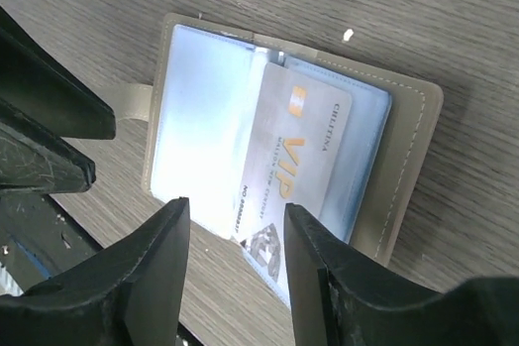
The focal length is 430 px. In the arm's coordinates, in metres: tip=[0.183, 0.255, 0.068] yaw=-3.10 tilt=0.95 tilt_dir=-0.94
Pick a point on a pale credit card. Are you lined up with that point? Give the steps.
Pale credit card: at (301, 117)
Going straight down, the gripper lands at: (283, 195)
Offset right in the picture ≈ 0.008 m
Offset up in the picture ≈ 0.032 m
Picture right, in the arm's axes = (cos(yaw), sin(yaw)) = (cos(-3.10), sin(-3.10)) = (-0.999, -0.042)
Picture up, in the arm's axes = (-sin(yaw), cos(yaw)) = (0.042, -0.999)
Move = offset right × picture right + offset up × picture up = 0.008 × (-0.999, -0.042) + 0.032 × (0.042, -0.999) = (-0.007, -0.032) m
Goal = tip + move = (0.183, 0.255) + (-0.007, -0.032) = (0.176, 0.223) m
Length of the move = √((-0.007)² + (-0.032)²) = 0.033 m
Lined up (within 0.02 m)? 0.033 ≥ 0.02, so no
